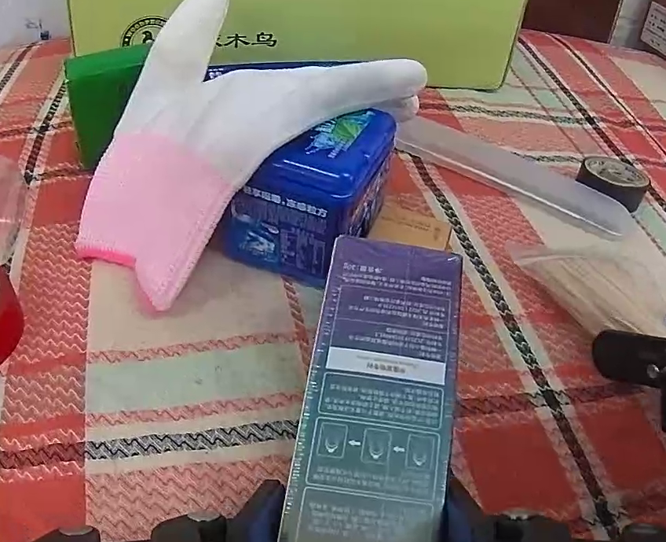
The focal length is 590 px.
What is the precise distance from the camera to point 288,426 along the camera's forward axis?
0.598ft

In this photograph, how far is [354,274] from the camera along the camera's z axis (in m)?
0.165

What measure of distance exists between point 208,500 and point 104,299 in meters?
0.096

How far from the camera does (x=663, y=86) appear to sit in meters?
0.459

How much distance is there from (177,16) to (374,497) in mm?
206

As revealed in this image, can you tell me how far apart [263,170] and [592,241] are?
0.573 feet

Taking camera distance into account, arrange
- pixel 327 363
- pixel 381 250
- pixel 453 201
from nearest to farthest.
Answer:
pixel 327 363 → pixel 381 250 → pixel 453 201

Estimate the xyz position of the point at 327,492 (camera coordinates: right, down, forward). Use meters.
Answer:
(-0.002, 0.051, 0.129)

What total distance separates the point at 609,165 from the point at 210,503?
0.911 feet

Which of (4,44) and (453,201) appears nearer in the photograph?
(453,201)

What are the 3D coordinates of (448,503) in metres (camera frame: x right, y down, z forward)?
(0.027, 0.053, 0.126)

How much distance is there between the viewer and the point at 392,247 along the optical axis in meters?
0.171

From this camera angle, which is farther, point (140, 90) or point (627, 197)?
point (627, 197)

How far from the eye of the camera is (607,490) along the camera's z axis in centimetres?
17.3

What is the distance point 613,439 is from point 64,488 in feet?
0.621

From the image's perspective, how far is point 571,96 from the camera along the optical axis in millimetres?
404

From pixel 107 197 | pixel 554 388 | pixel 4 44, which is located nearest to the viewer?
pixel 554 388

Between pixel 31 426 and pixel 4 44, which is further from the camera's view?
pixel 4 44

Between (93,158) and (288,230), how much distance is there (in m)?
0.124

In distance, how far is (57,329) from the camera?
0.670 feet

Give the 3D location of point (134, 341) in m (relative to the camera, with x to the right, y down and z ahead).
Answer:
(-0.072, 0.024, 0.203)

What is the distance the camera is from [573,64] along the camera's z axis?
0.453 metres

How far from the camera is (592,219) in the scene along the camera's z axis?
0.282 m
